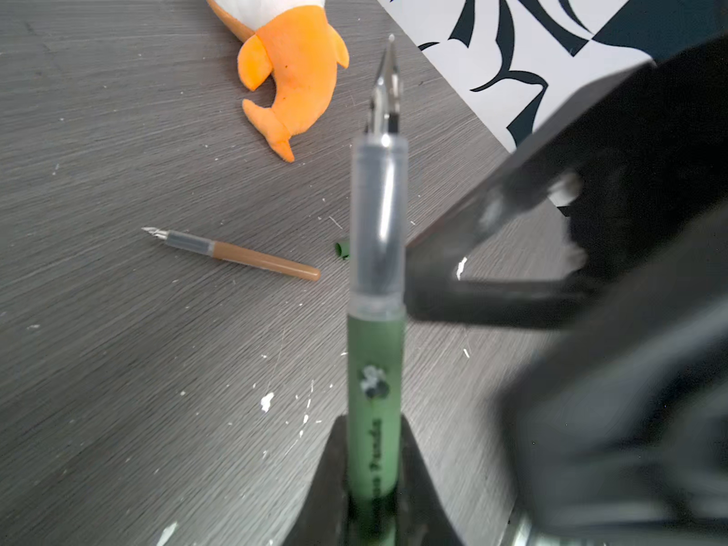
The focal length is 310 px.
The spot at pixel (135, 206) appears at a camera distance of twenty-two centimetres.
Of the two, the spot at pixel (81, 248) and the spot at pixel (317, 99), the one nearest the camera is the spot at pixel (81, 248).
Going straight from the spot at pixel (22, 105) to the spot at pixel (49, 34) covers seven centimetres.
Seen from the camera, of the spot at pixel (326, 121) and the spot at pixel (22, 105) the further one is the spot at pixel (326, 121).
